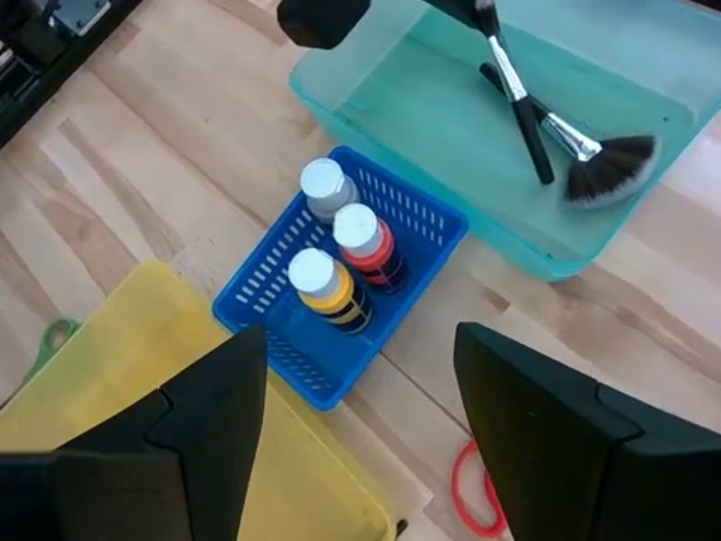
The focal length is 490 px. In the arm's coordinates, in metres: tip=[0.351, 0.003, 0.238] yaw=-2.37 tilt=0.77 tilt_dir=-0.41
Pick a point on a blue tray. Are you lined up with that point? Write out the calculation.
Blue tray: pixel (430, 221)
Going straight down, the gripper lands at: (466, 409)
Offset right in the picture ≈ -0.010 m
Offset up in the picture ≈ 0.124 m
Picture right, in the arm's axes = (cos(yaw), sin(yaw)) = (cos(-2.37), sin(-2.37)) = (-0.717, -0.697)
Picture up, in the arm's axes = (-sin(yaw), cos(yaw)) = (0.697, -0.717)
Move = offset right × picture right + offset up × picture up = -0.010 × (-0.717, -0.697) + 0.124 × (0.697, -0.717) = (0.094, -0.082) m
New position = tip + move = (0.351, 0.003) + (0.094, -0.082) = (0.445, -0.079) m
Length of the move = √(0.094² + (-0.082)²) = 0.125 m
Lined up (within 0.02 m)? 0.125 ≥ 0.02, so no
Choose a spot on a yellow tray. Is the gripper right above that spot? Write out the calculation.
Yellow tray: pixel (132, 374)
Going straight down, the gripper lands at: (466, 409)
Offset right in the picture ≈ -0.267 m
Offset up in the picture ≈ 0.031 m
Picture right, in the arm's axes = (cos(yaw), sin(yaw)) = (cos(-2.37), sin(-2.37)) = (-0.717, -0.697)
Picture up, in the arm's axes = (-sin(yaw), cos(yaw)) = (0.697, -0.717)
Move = offset right × picture right + offset up × picture up = -0.267 × (-0.717, -0.697) + 0.031 × (0.697, -0.717) = (0.213, 0.164) m
New position = tip + move = (0.351, 0.003) + (0.213, 0.164) = (0.564, 0.167) m
Length of the move = √(0.213² + 0.164²) = 0.269 m
Lined up (within 0.02 m)? 0.269 ≥ 0.02, so no
